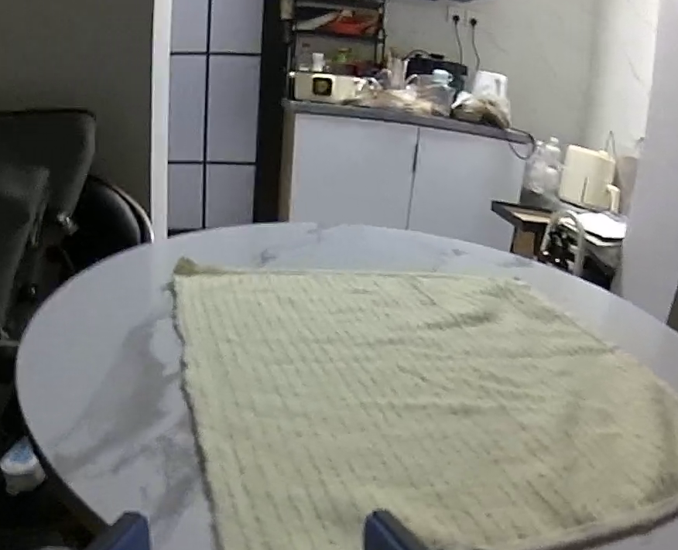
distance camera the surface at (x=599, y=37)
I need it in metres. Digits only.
2.624

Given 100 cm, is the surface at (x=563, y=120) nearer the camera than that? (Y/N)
N.

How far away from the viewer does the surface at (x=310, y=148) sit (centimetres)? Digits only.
218.9

